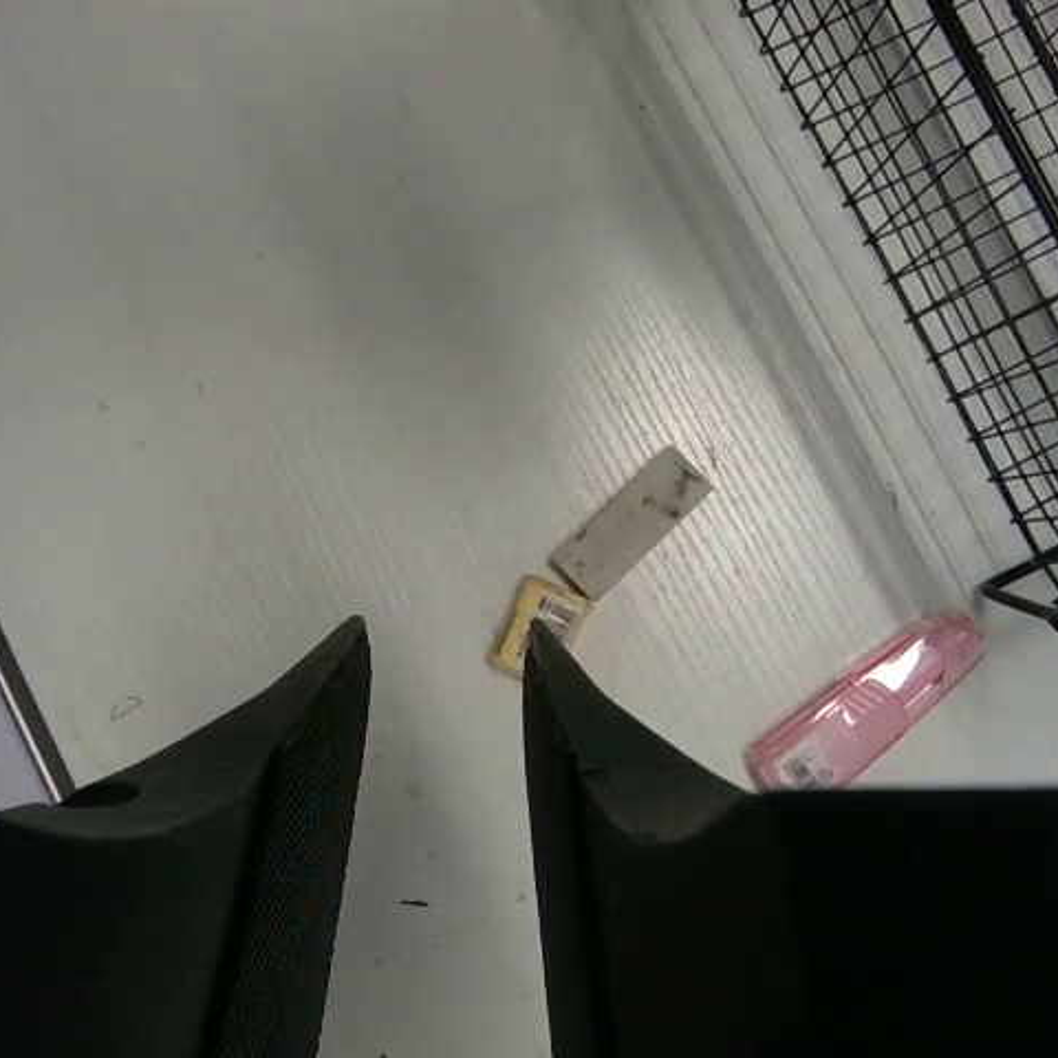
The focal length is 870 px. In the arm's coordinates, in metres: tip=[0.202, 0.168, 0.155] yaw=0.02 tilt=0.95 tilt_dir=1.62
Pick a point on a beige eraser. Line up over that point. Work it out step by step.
Beige eraser: at (541, 600)
Spot straight below the gripper: (481, 615)
Offset right in the picture ≈ 0.019 m
Offset up in the picture ≈ 0.006 m
Picture right, in the arm's axes = (cos(yaw), sin(yaw)) = (cos(0.02), sin(0.02)) = (1.000, 0.020)
Picture up, in the arm's axes = (-sin(yaw), cos(yaw)) = (-0.020, 1.000)
Move = offset right * picture right + offset up * picture up = 0.019 * (1.000, 0.020) + 0.006 * (-0.020, 1.000) = (0.019, 0.006) m
Goal = tip + move = (0.202, 0.168) + (0.019, 0.006) = (0.221, 0.174) m
Length of the move = sqrt(0.019^2 + 0.006^2) = 0.01992 m
Lined up already (within 0.02 m)? 0.01992 < 0.02, so yes
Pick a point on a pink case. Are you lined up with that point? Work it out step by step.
Pink case: at (869, 706)
Spot straight below the gripper: (481, 615)
Offset right in the picture ≈ 0.124 m
Offset up in the picture ≈ -0.028 m
Picture right, in the arm's axes = (cos(yaw), sin(yaw)) = (cos(0.02), sin(0.02)) = (1.000, 0.020)
Picture up, in the arm's axes = (-sin(yaw), cos(yaw)) = (-0.020, 1.000)
Move = offset right * picture right + offset up * picture up = 0.124 * (1.000, 0.020) + (-0.028) * (-0.020, 1.000) = (0.125, -0.026) m
Goal = tip + move = (0.202, 0.168) + (0.125, -0.026) = (0.327, 0.142) m
Length of the move = sqrt(0.125^2 + (-0.026)^2) = 0.128 m
Lined up (within 0.02 m)? 0.128 >= 0.02, so no
